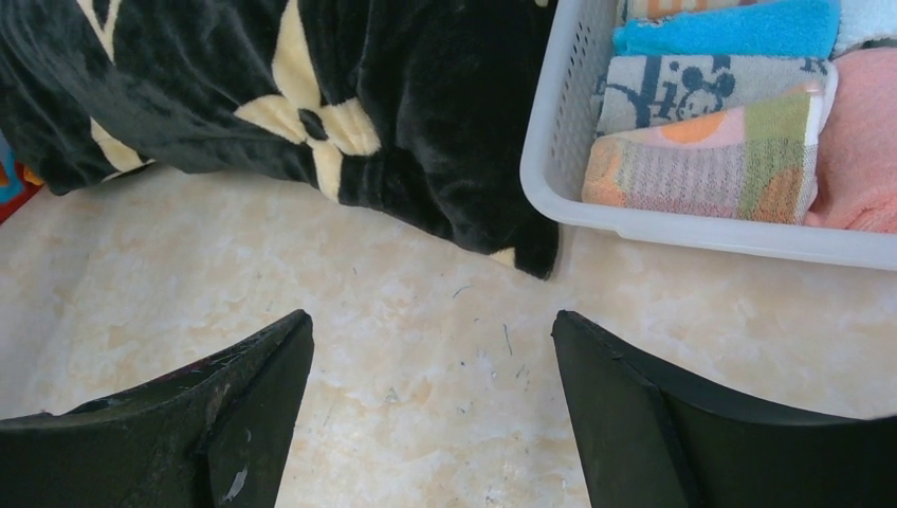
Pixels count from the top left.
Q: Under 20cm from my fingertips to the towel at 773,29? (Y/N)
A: N.
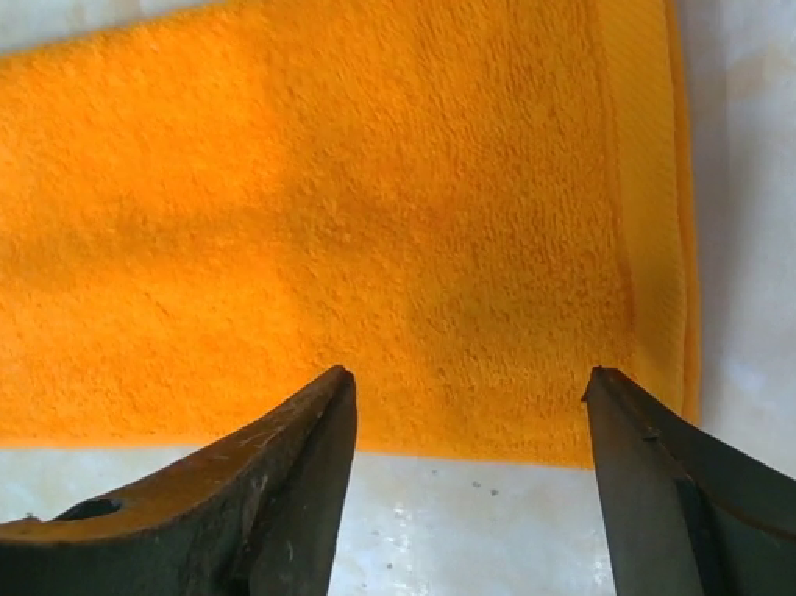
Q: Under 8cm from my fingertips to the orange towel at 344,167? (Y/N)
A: Y.
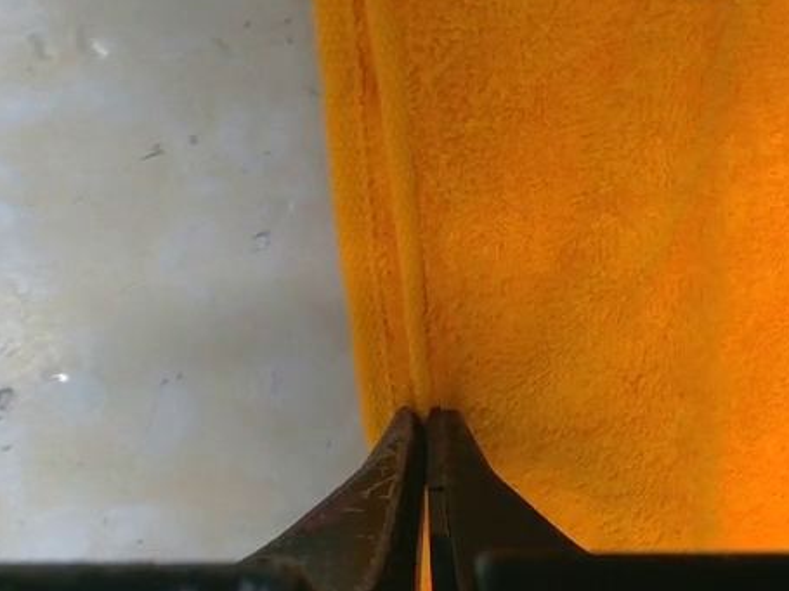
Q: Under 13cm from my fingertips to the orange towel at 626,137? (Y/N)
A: Y.
